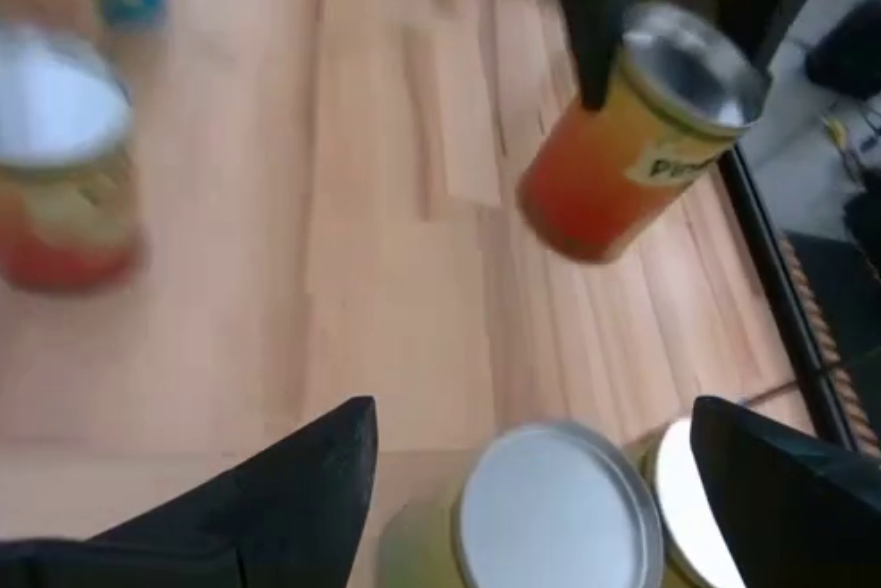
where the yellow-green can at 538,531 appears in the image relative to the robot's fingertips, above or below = below
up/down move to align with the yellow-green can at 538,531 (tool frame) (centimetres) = 6.3 down
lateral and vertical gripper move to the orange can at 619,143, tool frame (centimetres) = 4.3 to the right, then 3.9 up
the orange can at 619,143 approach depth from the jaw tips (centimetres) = 15.6
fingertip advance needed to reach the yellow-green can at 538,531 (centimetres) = 4.1
